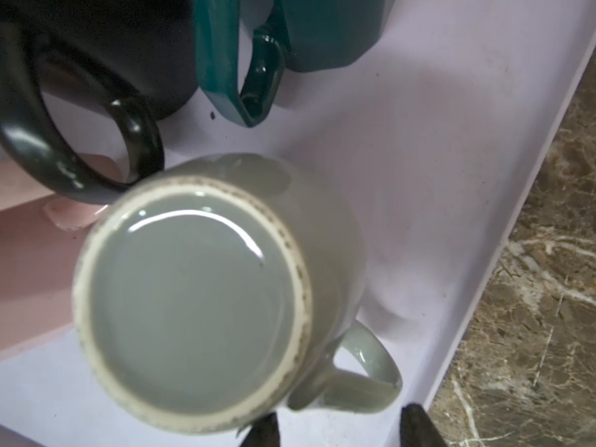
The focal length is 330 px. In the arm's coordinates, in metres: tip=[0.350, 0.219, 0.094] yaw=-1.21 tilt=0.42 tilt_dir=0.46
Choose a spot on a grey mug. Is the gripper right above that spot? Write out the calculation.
Grey mug: pixel (193, 302)
Spot straight below the gripper: (345, 331)
Offset right in the picture ≈ -0.029 m
Offset up in the picture ≈ 0.039 m
Picture right, in the arm's axes = (cos(yaw), sin(yaw)) = (cos(-1.21), sin(-1.21)) = (0.353, -0.936)
Picture up, in the arm's axes = (-sin(yaw), cos(yaw)) = (0.936, 0.353)
Move = offset right * picture right + offset up * picture up = -0.029 * (0.353, -0.936) + 0.039 * (0.936, 0.353) = (0.026, 0.041) m
Goal = tip + move = (0.350, 0.219) + (0.026, 0.041) = (0.376, 0.260) m
Distance to move = sqrt(0.026^2 + 0.041^2) = 0.049 m
Lined up (within 0.02 m)? 0.049 >= 0.02, so no
